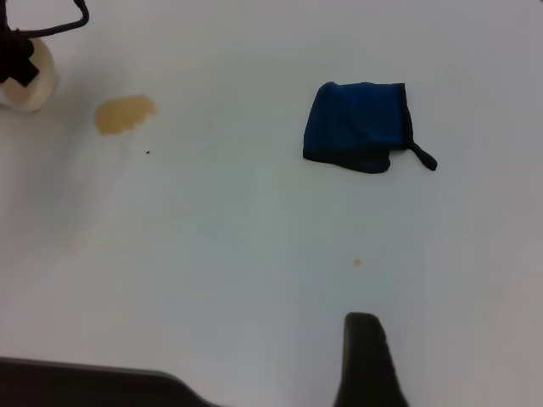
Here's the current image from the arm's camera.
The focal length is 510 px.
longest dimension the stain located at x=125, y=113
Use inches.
2.9 in
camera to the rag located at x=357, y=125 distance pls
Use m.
0.598 m
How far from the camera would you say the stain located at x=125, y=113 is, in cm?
62.4 cm
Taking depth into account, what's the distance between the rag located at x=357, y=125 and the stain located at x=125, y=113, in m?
0.276 m
